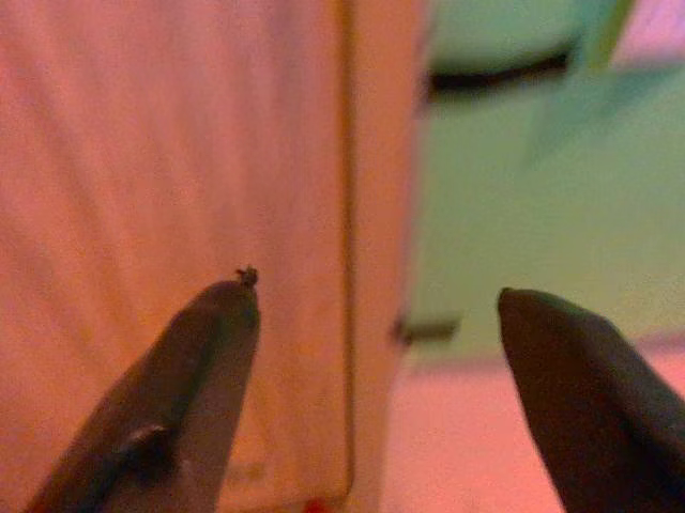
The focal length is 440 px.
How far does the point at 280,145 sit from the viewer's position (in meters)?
0.38

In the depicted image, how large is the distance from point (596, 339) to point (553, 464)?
0.03 m

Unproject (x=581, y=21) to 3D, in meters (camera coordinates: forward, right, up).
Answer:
(0.173, 0.094, 0.093)

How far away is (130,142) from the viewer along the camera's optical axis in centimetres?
37.6

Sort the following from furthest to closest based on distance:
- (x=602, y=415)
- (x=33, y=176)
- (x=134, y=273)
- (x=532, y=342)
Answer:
(x=134, y=273) → (x=33, y=176) → (x=532, y=342) → (x=602, y=415)

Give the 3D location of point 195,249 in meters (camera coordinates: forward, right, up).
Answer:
(0.444, -0.154, 0.006)

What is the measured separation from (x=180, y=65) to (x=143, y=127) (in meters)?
0.07

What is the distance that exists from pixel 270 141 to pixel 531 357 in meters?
0.33

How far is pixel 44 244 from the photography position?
1.435 ft

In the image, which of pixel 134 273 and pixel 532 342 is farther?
pixel 134 273

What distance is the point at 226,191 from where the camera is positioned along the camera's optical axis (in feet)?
1.34

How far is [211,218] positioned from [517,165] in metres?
0.30

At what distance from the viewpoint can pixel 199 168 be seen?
1.288ft

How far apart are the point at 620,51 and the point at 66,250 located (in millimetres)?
486

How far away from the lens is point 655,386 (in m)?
0.06

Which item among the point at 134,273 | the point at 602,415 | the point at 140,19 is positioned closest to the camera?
the point at 602,415

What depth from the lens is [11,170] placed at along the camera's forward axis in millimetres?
386

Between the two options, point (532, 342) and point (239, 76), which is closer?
point (532, 342)

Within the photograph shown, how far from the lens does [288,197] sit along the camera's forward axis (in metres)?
0.41

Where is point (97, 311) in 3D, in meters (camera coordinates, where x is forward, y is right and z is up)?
(0.495, -0.283, -0.064)

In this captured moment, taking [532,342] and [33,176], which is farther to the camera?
[33,176]

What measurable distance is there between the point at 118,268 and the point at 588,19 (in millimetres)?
452

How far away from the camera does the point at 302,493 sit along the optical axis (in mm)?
846
